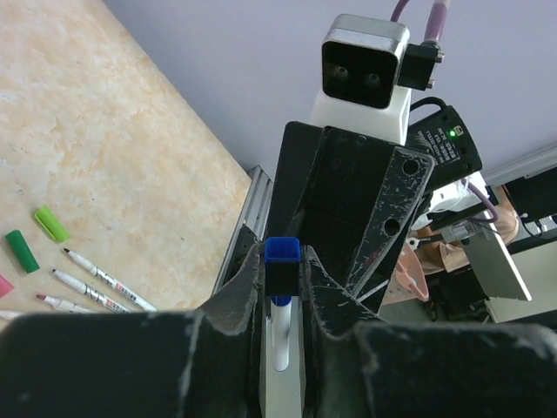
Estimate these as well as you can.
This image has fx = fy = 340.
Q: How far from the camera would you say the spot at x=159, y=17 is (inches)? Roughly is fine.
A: 25
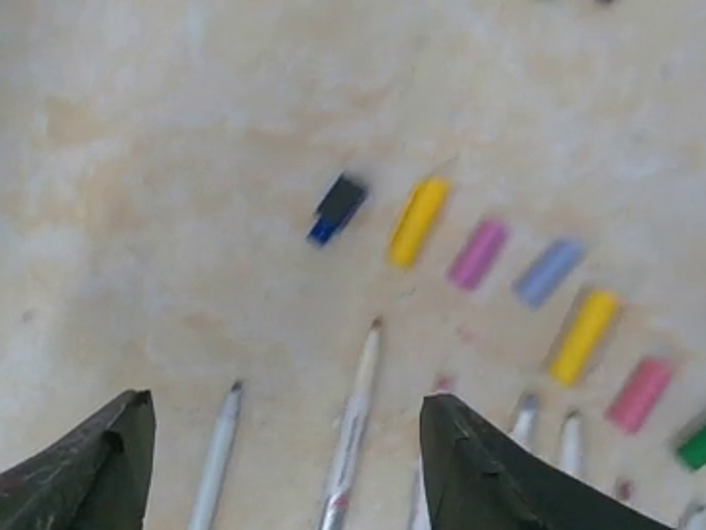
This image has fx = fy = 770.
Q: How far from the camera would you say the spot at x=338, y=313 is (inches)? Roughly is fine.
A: 14
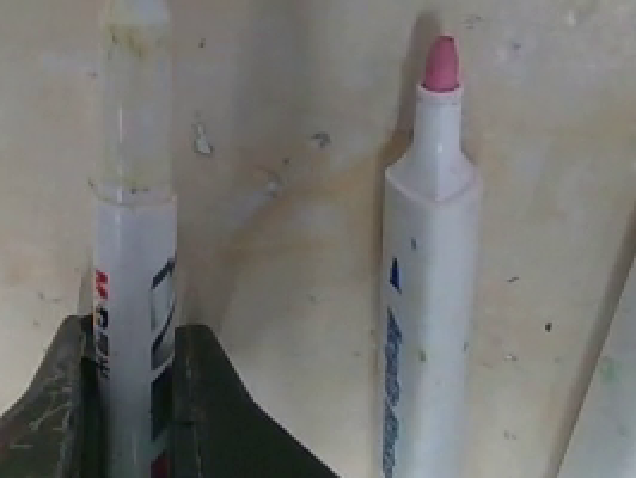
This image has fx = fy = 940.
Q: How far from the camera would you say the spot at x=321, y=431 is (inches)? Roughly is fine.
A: 6
